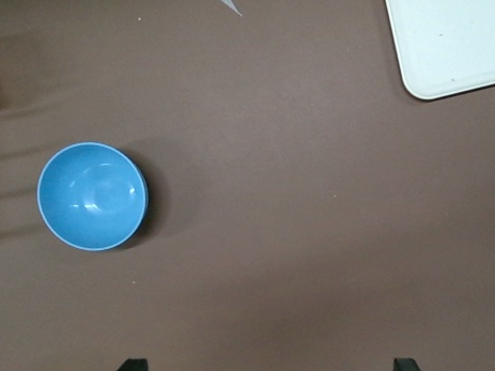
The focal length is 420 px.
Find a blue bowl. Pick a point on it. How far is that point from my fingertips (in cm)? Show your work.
Where the fingertips would meet: at (272, 367), depth ≈ 16.4 cm
Blue bowl: at (92, 190), depth ≈ 54.8 cm
Forward = object depth - fingertip depth = 54.8 - 16.4 = 38.4 cm
Right of the fingertips ≈ -26.4 cm
Down from the fingertips ≈ -8.9 cm
Distance = √(forward² + right² + down²) = √(38.4² + (-26.4)² + (-8.9)²) = 47.4 cm
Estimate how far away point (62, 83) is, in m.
0.55
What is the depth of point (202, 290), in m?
0.57
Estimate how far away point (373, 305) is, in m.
0.57
